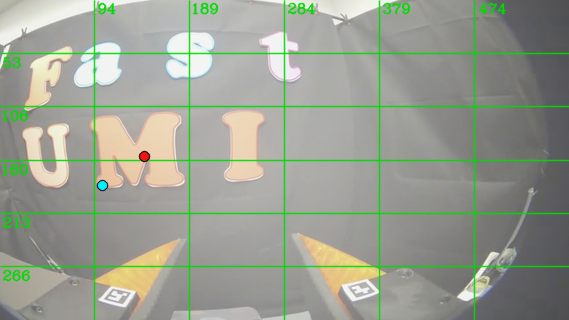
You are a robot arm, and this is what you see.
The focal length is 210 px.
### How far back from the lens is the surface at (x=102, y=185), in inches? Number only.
25.3

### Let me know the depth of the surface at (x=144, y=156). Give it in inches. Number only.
27.9

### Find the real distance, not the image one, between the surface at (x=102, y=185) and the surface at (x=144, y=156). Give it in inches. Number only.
10.0

